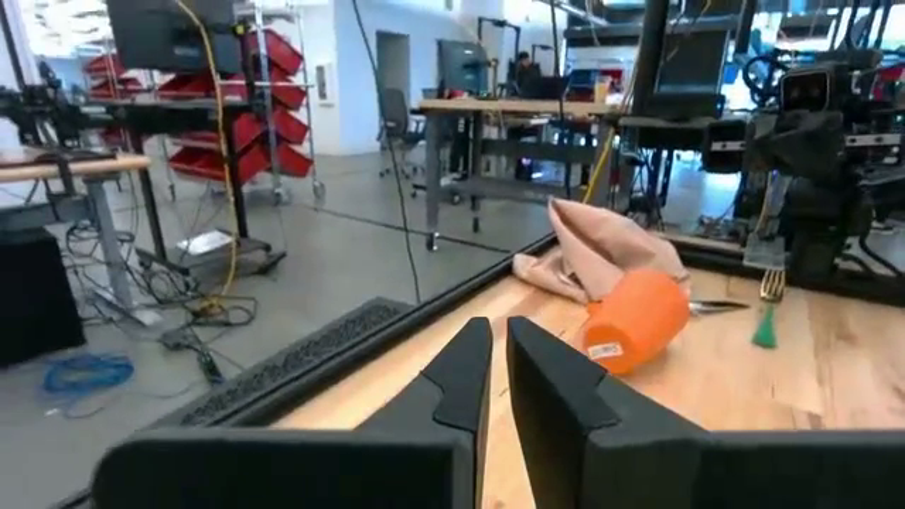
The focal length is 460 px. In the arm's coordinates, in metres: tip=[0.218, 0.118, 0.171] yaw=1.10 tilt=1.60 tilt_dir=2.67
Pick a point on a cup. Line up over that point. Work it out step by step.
Cup: pixel (638, 321)
Where the gripper would land: below the image
Error right in the image ~ 0.151 m
Error up in the image ~ 0.269 m
Image right, in the arm's axes = (cos(yaw), sin(yaw)) = (cos(1.10), sin(1.10)) = (0.454, 0.891)
Image up, in the arm's axes = (-sin(yaw), cos(yaw)) = (-0.891, 0.454)
Move = error right * image right + error up * image up = 0.151 * (0.454, 0.891) + 0.269 * (-0.891, 0.454) = (-0.171, 0.257) m
New position = tip + move = (0.218, 0.118) + (-0.171, 0.257) = (0.047, 0.375) m
Distance to move = sqrt((-0.171)**2 + 0.257**2) = 0.309 m
Lined up already (within 0.02 m)? 0.309 >= 0.02, so no
